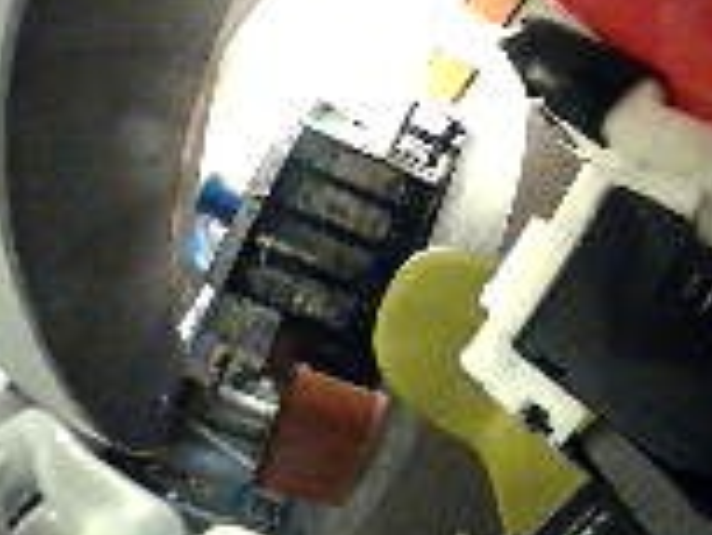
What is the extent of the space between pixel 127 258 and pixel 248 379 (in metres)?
3.216

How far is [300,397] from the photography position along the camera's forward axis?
2.725 meters

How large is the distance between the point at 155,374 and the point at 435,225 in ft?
12.110

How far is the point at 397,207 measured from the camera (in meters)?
3.688

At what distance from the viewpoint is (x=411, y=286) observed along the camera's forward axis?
78.7 cm

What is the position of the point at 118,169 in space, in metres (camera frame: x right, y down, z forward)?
(-1.530, -0.614, 2.047)

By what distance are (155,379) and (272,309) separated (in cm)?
186.6

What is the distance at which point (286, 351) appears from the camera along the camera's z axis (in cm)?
381.9

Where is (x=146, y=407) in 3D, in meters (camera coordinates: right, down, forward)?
(-2.642, 1.664, 3.962)

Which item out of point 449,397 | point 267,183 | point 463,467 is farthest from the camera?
point 267,183

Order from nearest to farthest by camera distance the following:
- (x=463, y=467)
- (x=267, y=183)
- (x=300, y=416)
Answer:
1. (x=463, y=467)
2. (x=300, y=416)
3. (x=267, y=183)

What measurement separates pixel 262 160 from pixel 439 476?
10.365 ft

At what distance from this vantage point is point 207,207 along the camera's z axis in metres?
3.954

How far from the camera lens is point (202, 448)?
4.818 m

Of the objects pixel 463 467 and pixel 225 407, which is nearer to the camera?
pixel 463 467

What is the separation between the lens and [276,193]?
3.673 meters

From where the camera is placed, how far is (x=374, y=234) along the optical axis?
12.265 ft

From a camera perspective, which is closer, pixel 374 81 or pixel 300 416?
pixel 300 416

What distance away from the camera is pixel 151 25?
1537 millimetres

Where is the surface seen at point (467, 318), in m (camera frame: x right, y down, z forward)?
(0.247, 0.115, 0.763)

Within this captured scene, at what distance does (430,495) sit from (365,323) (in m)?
2.124

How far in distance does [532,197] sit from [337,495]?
2944 millimetres

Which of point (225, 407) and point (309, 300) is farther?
point (225, 407)
